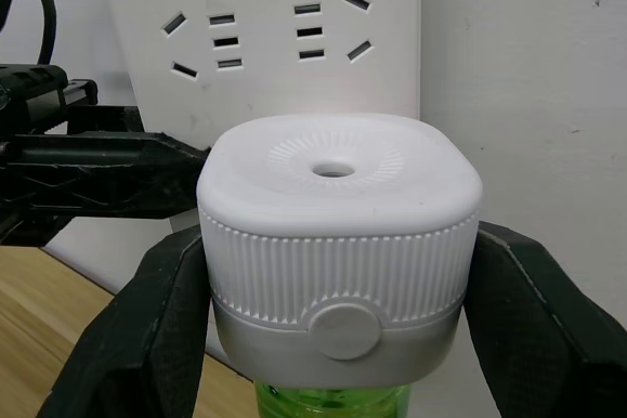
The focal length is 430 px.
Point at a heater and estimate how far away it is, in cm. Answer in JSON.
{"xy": [338, 245], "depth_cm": 6.9}
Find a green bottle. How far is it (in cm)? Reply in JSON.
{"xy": [329, 414], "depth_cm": 9.4}
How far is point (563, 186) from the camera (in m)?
0.153
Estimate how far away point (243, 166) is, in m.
0.086
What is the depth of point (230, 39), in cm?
11.9
